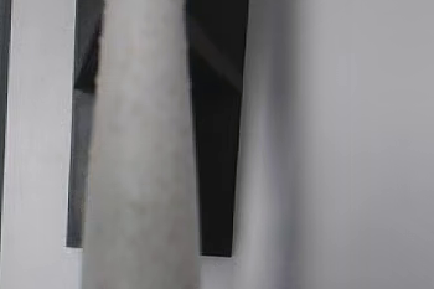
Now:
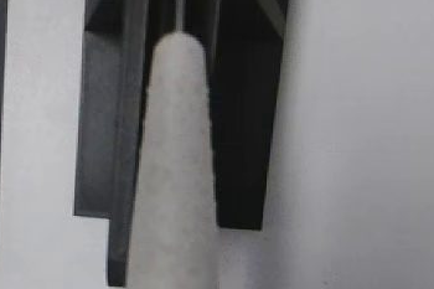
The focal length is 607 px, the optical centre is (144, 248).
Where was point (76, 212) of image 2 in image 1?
[68, 244]
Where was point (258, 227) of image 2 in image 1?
[228, 254]
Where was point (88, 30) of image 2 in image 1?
[77, 88]
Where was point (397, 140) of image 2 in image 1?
[345, 178]
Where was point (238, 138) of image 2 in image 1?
[208, 177]
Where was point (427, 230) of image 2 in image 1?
[375, 255]
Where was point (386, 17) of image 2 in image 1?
[329, 75]
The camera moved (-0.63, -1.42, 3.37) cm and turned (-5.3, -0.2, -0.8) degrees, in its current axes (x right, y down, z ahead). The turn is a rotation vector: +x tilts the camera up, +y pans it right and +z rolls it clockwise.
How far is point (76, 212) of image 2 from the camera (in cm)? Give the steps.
Match in image 1: (68, 244)
Lens distortion: small
Corrected for the turn = (68, 244) rotated by (5.3, 0.2, 0.8) degrees = (70, 187)
Parallax in y = 187 - 212 = -25 px
Pixels from centre = 187 - 248 = -61 px
Depth = (focal length × move down - pixels from centre × move ahead) / parallax = (607 × (-1.42) - (-61) × 3.37) / (-25) = (-861.94 - (-205.57)) / (-25) = -656.37 / (-25) = 26.3 cm
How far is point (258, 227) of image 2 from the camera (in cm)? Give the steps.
Match in image 1: (228, 254)
Lens distortion: small
Corrected for the turn = (228, 254) rotated by (5.3, 0.2, 0.8) degrees = (231, 199)
Parallax in y = 199 - 227 = -28 px
Pixels from centre = 199 - 248 = -49 px
Depth = (focal length × move down - pixels from centre × move ahead) / parallax = (607 × (-1.42) - (-49) × 3.37) / (-28) = (-861.94 - (-165.13)) / (-28) = -696.81 / (-28) = 24.9 cm
